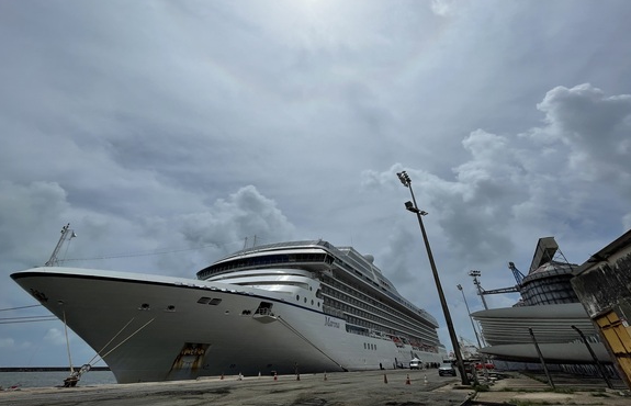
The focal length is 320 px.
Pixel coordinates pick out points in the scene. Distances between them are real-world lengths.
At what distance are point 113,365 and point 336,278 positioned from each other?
25.6 metres

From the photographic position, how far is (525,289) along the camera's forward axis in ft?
208

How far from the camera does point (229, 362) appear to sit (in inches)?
1006

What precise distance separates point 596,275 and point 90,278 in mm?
22971

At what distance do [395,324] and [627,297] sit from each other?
52674mm

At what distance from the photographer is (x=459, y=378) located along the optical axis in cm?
2514

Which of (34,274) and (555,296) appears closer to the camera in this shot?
(34,274)

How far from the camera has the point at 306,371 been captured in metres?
32.5

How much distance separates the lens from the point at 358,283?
45.6 meters

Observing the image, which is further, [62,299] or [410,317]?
[410,317]

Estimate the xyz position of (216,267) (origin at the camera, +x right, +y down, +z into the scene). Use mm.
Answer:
(-11728, 7712, 37056)

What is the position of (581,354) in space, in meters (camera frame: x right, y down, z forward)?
(18.72, 10.86, 23.65)

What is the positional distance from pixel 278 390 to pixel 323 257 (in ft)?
70.0

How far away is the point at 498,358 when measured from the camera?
4298 cm

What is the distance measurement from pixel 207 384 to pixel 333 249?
25.1 metres

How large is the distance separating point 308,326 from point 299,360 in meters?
3.73

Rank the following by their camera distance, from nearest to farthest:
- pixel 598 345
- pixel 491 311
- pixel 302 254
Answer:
pixel 598 345, pixel 491 311, pixel 302 254

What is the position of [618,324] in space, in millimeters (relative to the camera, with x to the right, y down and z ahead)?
(8344, 3390, 9246)

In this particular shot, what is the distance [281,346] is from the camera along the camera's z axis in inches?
1075

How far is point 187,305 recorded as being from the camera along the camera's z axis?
68.7 feet

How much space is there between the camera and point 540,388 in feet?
45.0

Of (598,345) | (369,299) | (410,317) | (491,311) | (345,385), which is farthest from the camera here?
(410,317)
